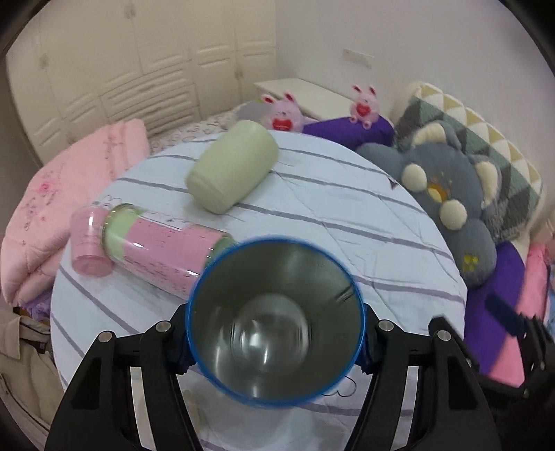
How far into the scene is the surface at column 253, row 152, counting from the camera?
23.2 cm.
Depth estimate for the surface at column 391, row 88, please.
83.1 cm.
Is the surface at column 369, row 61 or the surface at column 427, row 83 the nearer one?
The surface at column 427, row 83.
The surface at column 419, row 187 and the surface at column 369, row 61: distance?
86.1 cm.
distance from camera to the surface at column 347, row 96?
114.3 cm.
